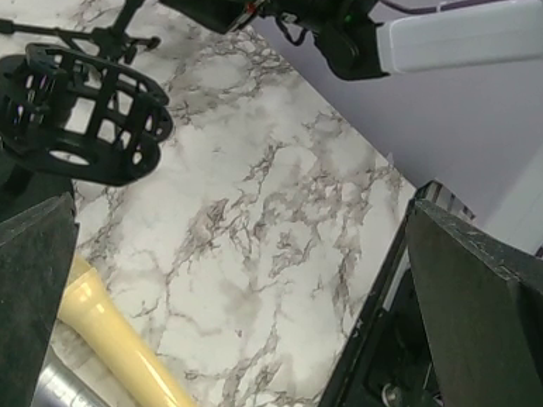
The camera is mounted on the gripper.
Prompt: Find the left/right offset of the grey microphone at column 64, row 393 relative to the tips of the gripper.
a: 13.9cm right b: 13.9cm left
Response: b: 13.9cm left

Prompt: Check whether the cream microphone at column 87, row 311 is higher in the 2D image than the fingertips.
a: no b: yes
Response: a: no

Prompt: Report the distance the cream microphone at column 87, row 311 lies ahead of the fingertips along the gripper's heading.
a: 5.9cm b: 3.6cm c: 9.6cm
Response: c: 9.6cm

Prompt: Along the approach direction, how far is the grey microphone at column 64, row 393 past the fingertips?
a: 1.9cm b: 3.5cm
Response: b: 3.5cm

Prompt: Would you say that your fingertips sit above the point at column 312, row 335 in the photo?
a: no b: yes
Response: b: yes

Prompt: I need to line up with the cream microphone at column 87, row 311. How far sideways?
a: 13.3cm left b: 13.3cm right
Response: a: 13.3cm left

